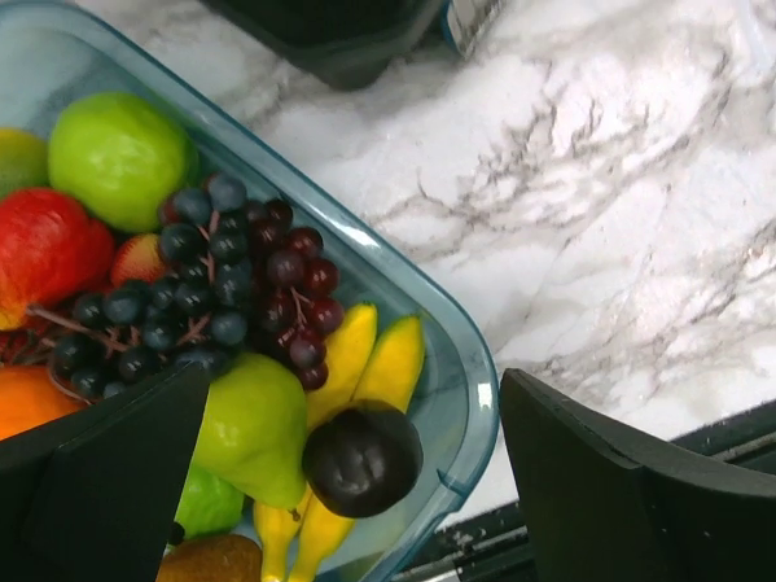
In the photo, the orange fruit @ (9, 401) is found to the left of the gripper.
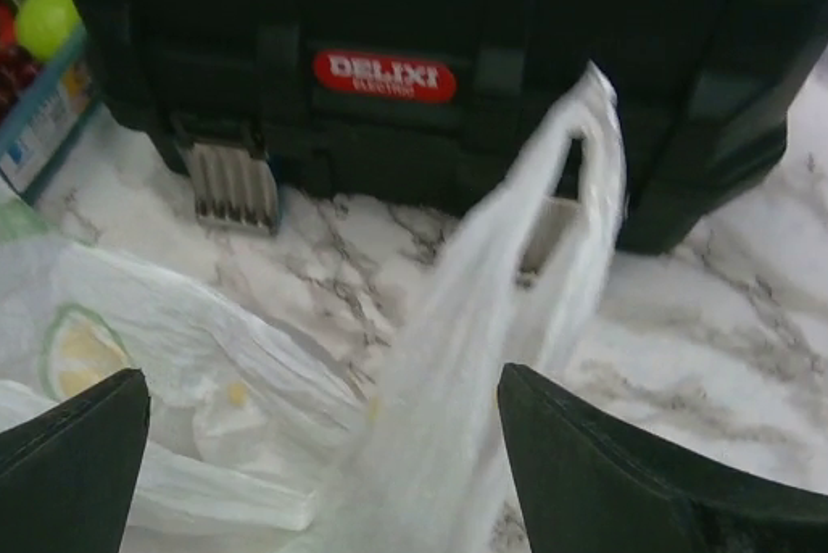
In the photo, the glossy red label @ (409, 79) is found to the right of the gripper.
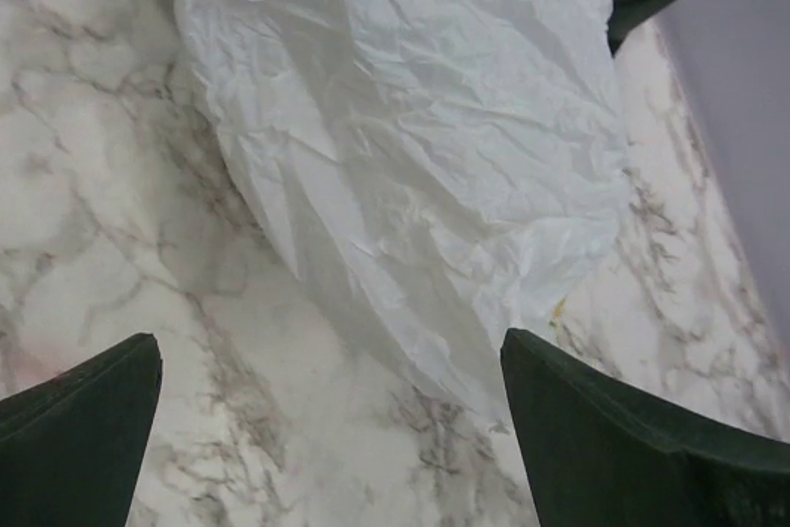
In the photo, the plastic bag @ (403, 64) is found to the right of the gripper.
